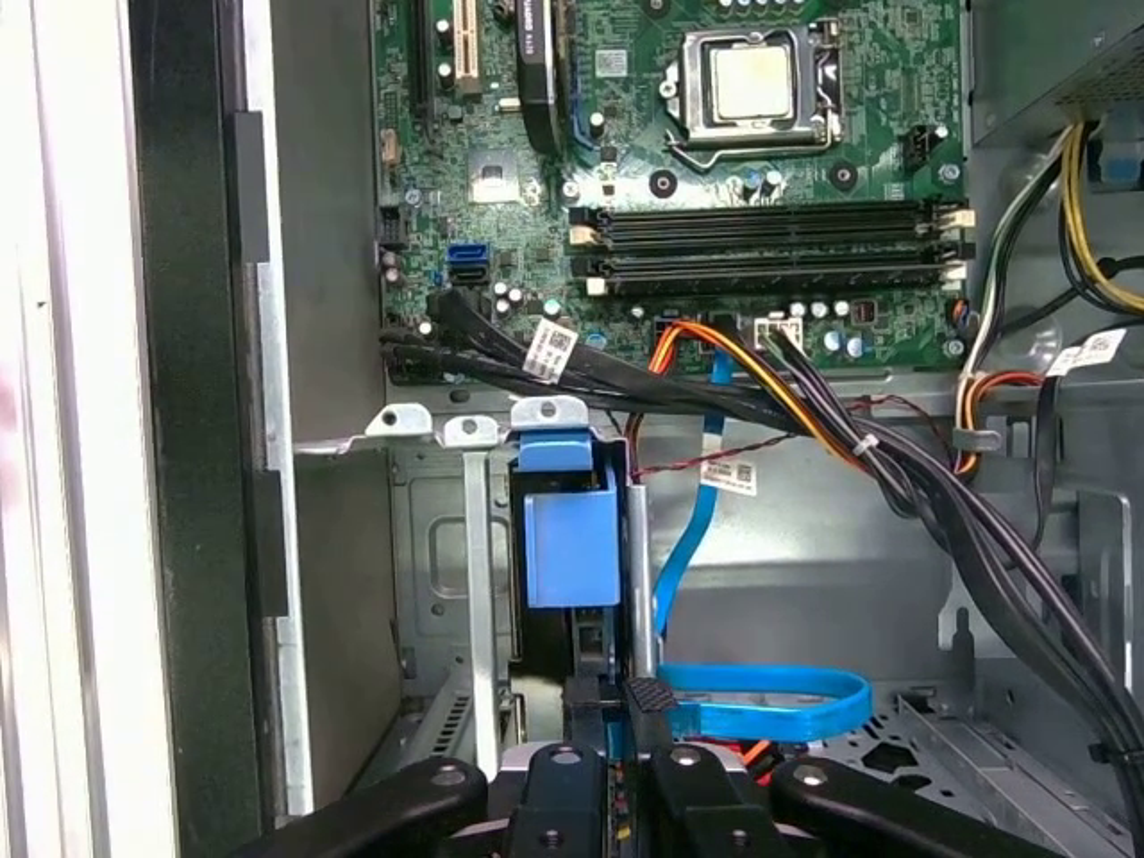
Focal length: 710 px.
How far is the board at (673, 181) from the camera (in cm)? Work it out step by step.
Physical size ~ 24.5 cm
Endpoints: (378, 181), (962, 181)
Size in pixels = 962 - 378 = 584 px
Depth = focal length * physical size / size in pixels = 710 * 24.5 / 584 = 29.8 cm
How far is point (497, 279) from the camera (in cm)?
29.9
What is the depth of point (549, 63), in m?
0.229
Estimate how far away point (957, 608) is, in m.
0.258
